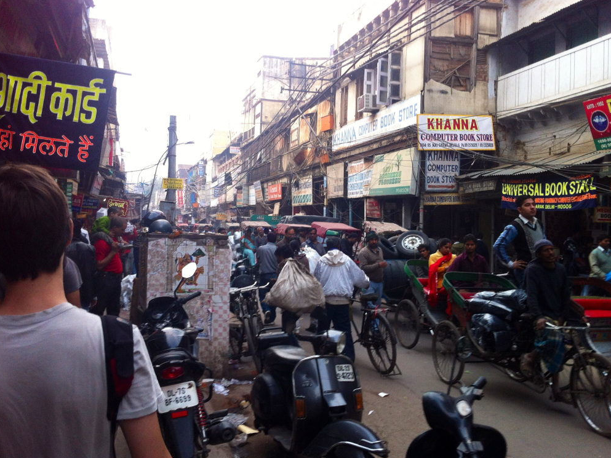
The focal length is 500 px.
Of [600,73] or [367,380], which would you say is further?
[600,73]

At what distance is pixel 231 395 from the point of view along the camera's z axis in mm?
5778

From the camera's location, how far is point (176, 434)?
313 cm

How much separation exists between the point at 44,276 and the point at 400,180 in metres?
16.9

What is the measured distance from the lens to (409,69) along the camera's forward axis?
59.9 feet

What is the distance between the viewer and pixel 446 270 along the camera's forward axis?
26.7 ft

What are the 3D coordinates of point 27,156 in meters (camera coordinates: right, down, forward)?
(-3.05, -0.80, 5.51)

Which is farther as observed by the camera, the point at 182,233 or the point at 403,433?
the point at 182,233

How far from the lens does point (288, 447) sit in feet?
12.6

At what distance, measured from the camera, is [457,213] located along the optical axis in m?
18.8

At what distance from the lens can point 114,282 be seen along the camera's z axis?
265 inches

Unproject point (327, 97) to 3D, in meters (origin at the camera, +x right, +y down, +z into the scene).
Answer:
(1.13, -6.90, 26.29)

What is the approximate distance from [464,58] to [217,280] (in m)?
14.4

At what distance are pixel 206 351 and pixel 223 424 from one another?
275cm

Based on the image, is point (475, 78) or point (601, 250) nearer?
point (601, 250)

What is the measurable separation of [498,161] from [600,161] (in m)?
4.03

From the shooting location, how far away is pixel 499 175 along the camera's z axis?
44.7 feet

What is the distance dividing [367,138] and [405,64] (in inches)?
140

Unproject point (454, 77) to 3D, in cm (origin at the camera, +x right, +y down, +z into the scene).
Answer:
(516, -525, 1736)

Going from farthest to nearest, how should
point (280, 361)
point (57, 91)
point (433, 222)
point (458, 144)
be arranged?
point (433, 222), point (458, 144), point (57, 91), point (280, 361)

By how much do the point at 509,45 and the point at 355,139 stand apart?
7.59m

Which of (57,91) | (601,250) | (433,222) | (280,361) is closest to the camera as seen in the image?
(280,361)

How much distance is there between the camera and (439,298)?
7723mm
